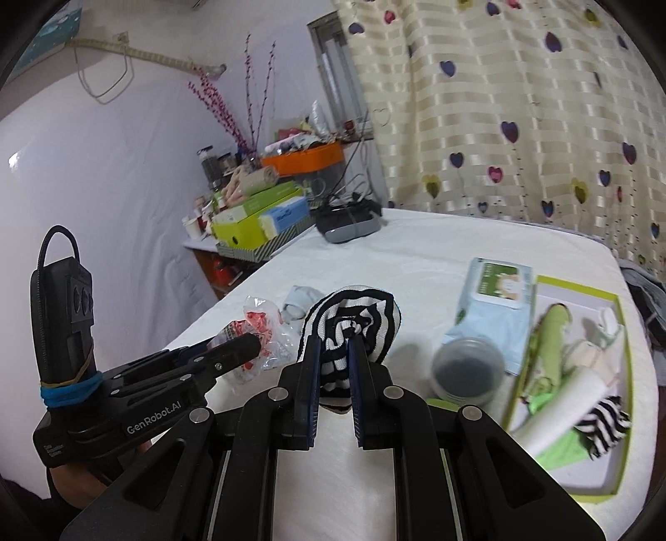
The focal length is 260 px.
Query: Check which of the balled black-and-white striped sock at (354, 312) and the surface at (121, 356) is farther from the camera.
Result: The surface at (121, 356) is the farther one.
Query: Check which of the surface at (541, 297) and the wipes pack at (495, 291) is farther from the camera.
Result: The surface at (541, 297) is the farther one.
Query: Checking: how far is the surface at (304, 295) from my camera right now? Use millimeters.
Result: The camera is 367 mm from the surface at (304, 295).
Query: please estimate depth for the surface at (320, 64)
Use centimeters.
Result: 70.7 cm from the camera.
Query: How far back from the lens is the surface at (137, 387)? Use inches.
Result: The camera is 4.0 in from the surface at (137, 387).
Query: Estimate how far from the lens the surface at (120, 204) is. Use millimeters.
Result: I'd estimate 801 mm.
